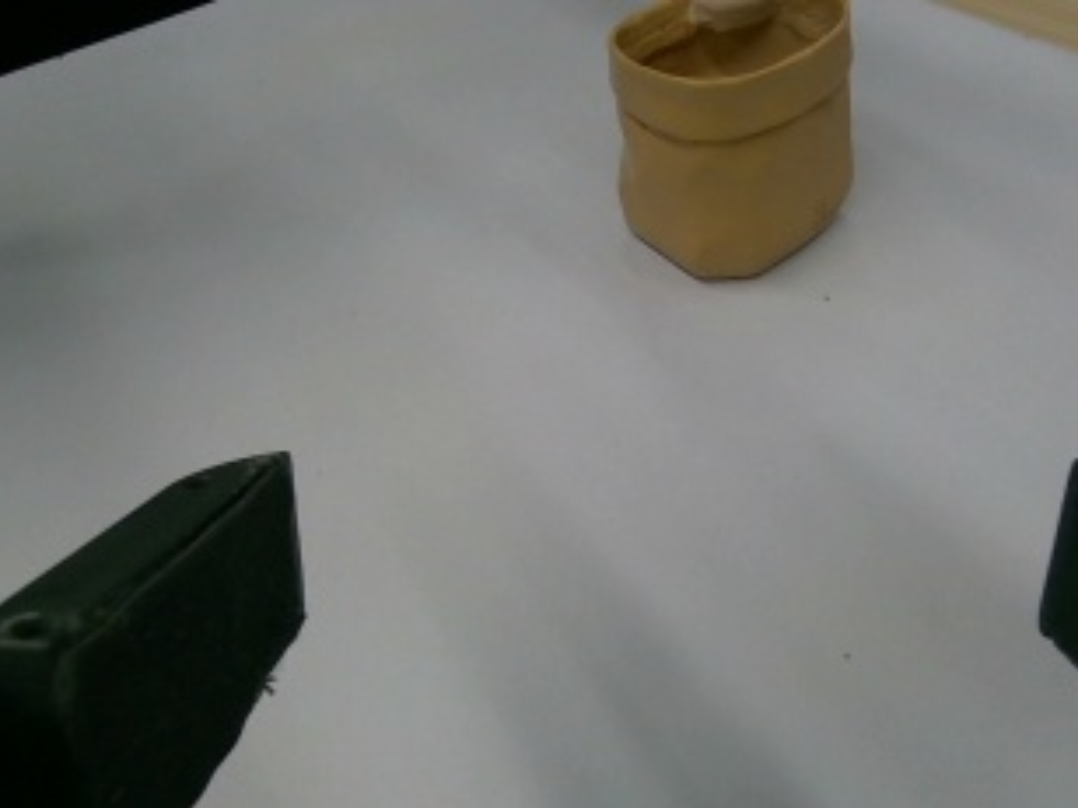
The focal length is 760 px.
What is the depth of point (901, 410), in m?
0.233
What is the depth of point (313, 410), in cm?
26.2
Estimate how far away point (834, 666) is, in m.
0.188
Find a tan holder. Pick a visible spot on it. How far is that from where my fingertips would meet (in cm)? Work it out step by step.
Where the fingertips would meet: at (654, 464), depth ≈ 11.2 cm
Tan holder: at (733, 96), depth ≈ 21.7 cm
Ahead = object depth − fingertip depth = 21.7 − 11.2 = 10.5 cm
Right of the fingertips ≈ 3.1 cm
Down from the fingertips ≈ -9.9 cm
Total distance = √(ahead² + right² + down²) = √(10.5² + 3.1² + (-9.9)²) = 14.8 cm
